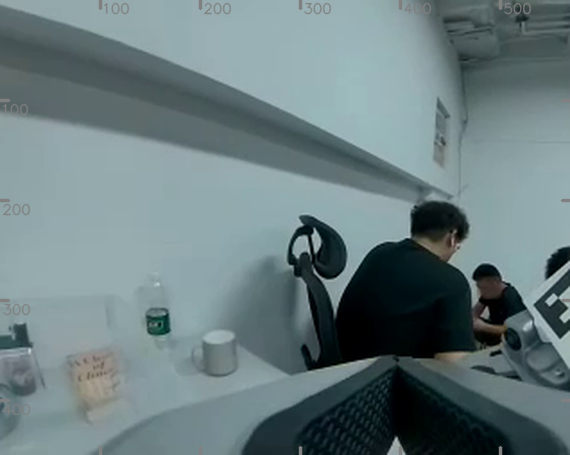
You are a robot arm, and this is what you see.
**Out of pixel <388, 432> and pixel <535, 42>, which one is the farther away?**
pixel <535, 42>

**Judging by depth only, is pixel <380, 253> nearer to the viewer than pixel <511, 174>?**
yes

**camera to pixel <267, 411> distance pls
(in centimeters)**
7.2 centimeters

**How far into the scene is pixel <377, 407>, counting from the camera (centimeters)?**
8.5 centimeters

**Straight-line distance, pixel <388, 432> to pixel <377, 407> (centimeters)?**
1.6 centimeters

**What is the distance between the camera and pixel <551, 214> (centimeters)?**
171.2 centimeters

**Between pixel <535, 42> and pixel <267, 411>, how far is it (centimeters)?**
362.9 centimeters

